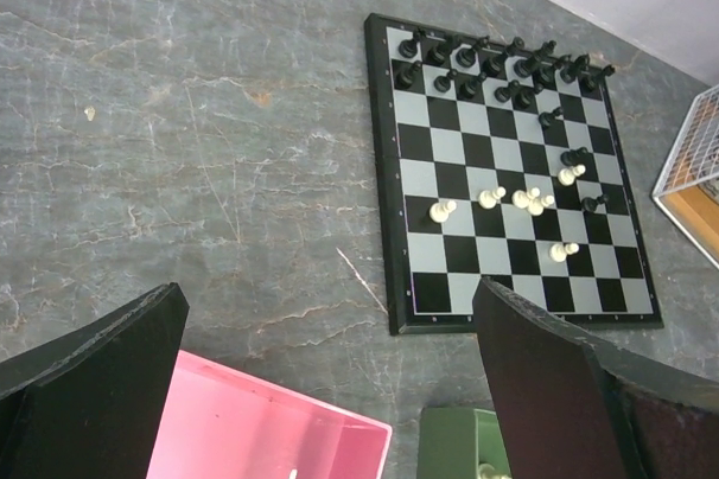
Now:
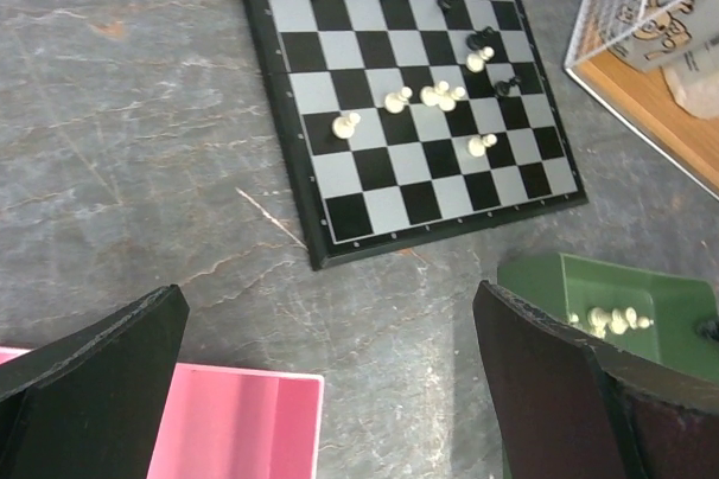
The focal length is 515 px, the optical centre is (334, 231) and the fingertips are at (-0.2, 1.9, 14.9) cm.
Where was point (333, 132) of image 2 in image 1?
[430, 215]
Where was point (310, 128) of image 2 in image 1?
[409, 208]
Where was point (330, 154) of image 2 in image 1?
[423, 234]
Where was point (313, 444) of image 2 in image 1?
out of view
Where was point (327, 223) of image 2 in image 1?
[411, 294]
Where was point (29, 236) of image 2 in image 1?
[162, 252]
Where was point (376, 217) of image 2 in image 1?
[456, 298]
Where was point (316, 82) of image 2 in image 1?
[421, 169]
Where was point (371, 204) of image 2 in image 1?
[453, 285]
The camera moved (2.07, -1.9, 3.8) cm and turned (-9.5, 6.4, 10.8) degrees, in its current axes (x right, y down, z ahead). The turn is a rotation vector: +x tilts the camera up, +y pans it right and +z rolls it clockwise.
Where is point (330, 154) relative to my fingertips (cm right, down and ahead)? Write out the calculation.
Match in image 1: (423, 234)
Lens distortion: small
Without the rotation = (423, 234) rotated by (9.5, -6.4, -10.8) degrees = (357, 137)
Parallax in x = 357 - 330 = 27 px
Pixels from centre = 357 - 334 = 23 px
Depth = (focal length * move right - pixels from centre * move ahead) / parallax = (515 * 2.07 - 23 * 3.8) / 27 = (1066.05 - 87.4) / 27 = 978.65 / 27 = 36.2 cm
Right of the camera = (x - centre x) * depth / focal length = (330 - 334) * 36.2 / 515 = -0.3 cm
Down from the camera = (y - centre y) * depth / focal length = (154 - 231) * 36.2 / 515 = -5.4 cm
Offset = (right, down, depth) - fingertips = (-0.3, -5.4, 36.2) - (-0.2, 1.9, 14.9) = (-0.1, -7.3, 21.3) cm
Between the fingers? no
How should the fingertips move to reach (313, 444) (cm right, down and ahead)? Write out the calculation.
Match in image 1: out of view, so can't triangulate
Depth: about 27.0 cm
Right of the camera = (x - centre x) * depth / focal length = (313 - 334) * 27.0 / 515 = -1.1 cm
Down from the camera = (y - centre y) * depth / focal length = (444 - 231) * 27.0 / 515 = 11.2 cm
Offset = (right, down, depth) - fingertips = (-1.1, 11.2, 27.0) - (-0.2, 1.9, 14.9) = (-0.9, 9.3, 12.1) cm
Between the fingers? no
